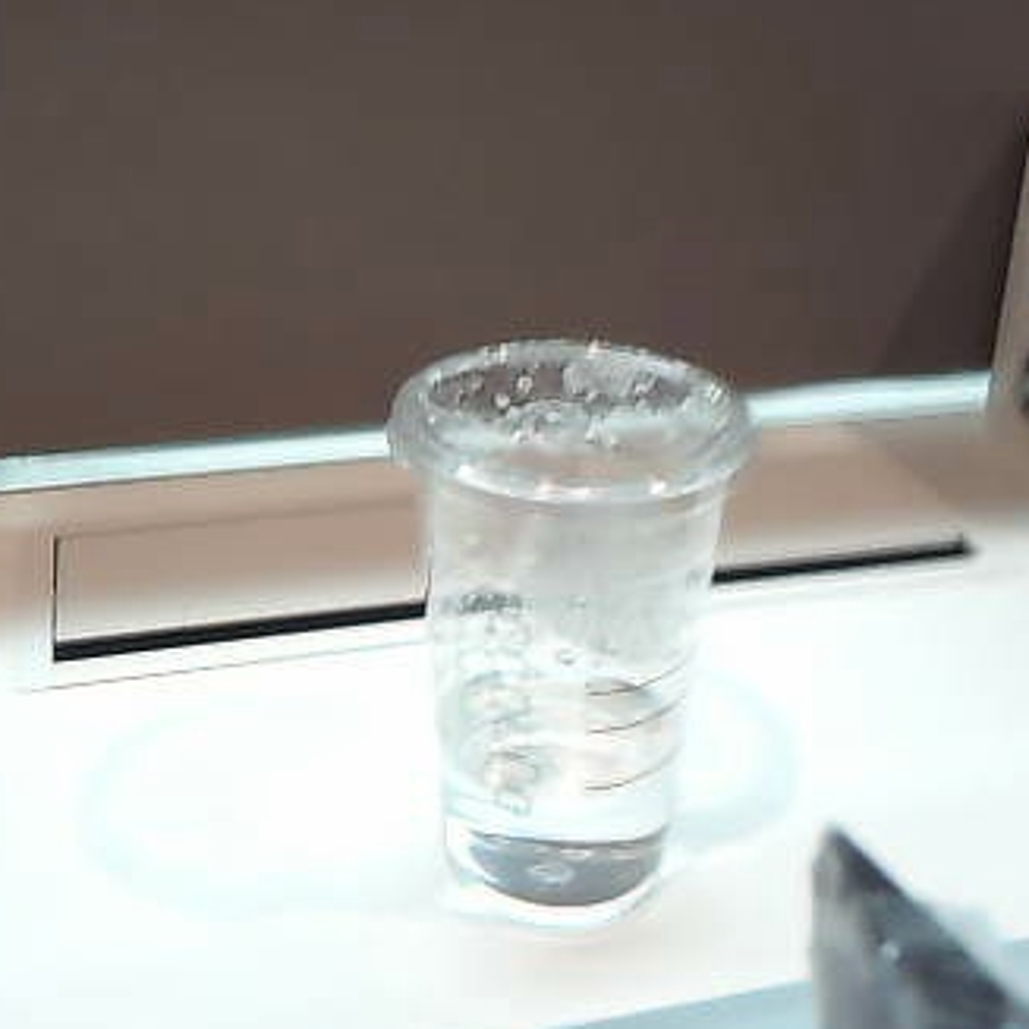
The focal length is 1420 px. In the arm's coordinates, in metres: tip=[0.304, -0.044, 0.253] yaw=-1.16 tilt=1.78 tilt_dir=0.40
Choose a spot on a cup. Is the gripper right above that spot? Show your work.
Cup: pixel (571, 461)
Where the gripper would land: below the image
Gap right in the image ≈ 0.052 m
Gap up in the image ≈ 0.254 m
Image right, in the arm's axes = (cos(yaw), sin(yaw)) = (cos(-1.16), sin(-1.16)) = (0.399, -0.917)
Image up, in the arm's axes = (-sin(yaw), cos(yaw)) = (0.917, 0.399)
Move = gap right × image right + gap up × image up = 0.052 × (0.399, -0.917) + 0.254 × (0.917, 0.399) = (0.254, 0.054) m
Goal = tip + move = (0.304, -0.044) + (0.254, 0.054) = (0.558, 0.010) m
Length of the move = √(0.254² + 0.054²) = 0.260 m
Lined up (within 0.02 m)? 0.260 ≥ 0.02, so no
